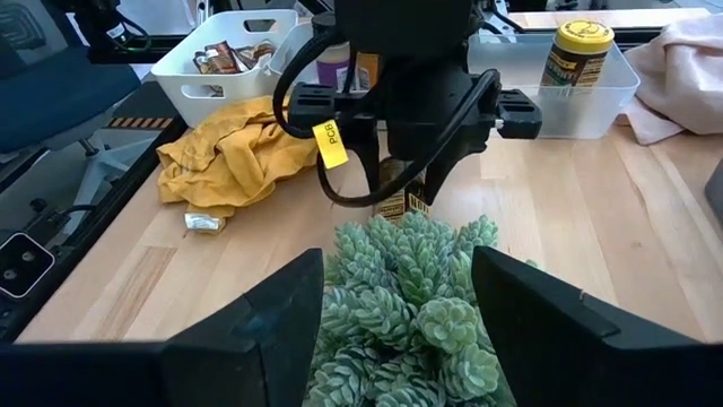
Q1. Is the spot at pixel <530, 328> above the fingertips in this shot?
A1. No.

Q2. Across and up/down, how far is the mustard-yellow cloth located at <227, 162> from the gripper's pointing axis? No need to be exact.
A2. Left by 14 cm and down by 3 cm.

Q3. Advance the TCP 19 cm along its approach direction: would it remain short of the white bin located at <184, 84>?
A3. Yes.

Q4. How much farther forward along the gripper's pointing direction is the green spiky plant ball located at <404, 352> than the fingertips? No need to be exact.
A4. 2 cm.

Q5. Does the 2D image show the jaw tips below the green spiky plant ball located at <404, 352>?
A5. No.

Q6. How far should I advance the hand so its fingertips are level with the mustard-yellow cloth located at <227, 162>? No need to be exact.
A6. 25 cm.

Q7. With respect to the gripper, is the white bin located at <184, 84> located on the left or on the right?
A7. Left.

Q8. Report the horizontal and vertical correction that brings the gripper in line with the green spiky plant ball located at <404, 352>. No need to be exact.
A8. Right by 1 cm and down by 5 cm.

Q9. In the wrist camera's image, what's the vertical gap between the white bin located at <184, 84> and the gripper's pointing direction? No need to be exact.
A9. Up by 3 cm.

